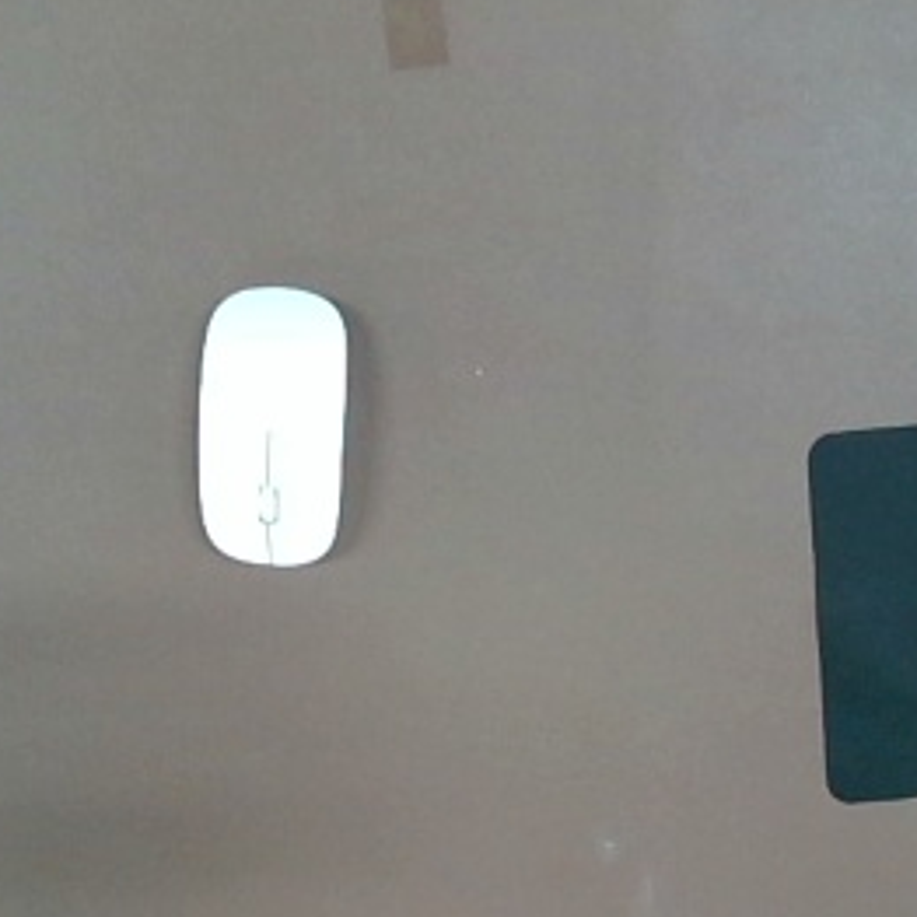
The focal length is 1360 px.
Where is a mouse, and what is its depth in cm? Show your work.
Location: (271, 386)
Endpoints: (266, 565), (277, 289)
Size in the image = sqrt((277 - 266)^2 + (565 - 289)^2) = 276 px
Actual size ≈ 11.1 cm
Depth = focal length * actual size / size in the image = 1360 * 11.1 / 276 = 54.7 cm
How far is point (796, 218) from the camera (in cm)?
54.9
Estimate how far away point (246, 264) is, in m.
0.549
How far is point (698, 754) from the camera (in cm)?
59.0
